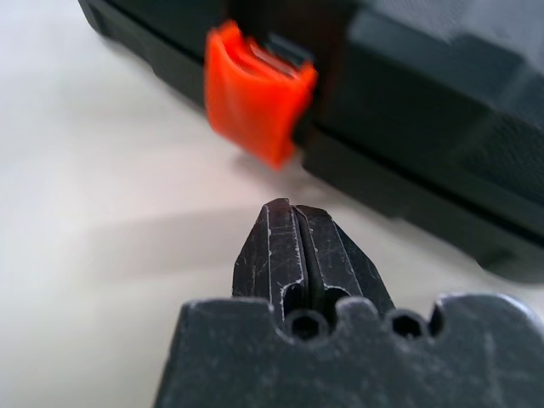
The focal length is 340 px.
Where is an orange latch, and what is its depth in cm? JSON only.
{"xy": [254, 93], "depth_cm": 8.7}
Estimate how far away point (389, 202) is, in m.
0.107
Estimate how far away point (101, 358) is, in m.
0.088
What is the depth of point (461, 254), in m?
0.112
